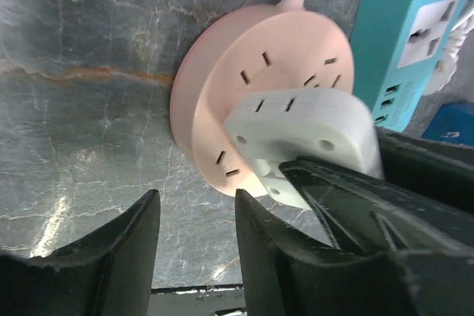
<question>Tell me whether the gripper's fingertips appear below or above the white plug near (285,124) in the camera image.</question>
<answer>Below.</answer>
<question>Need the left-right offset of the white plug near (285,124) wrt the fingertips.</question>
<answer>Right 1.2 inches.</answer>
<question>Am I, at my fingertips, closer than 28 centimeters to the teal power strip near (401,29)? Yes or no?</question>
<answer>Yes.</answer>
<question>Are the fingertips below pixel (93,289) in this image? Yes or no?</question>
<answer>No.</answer>
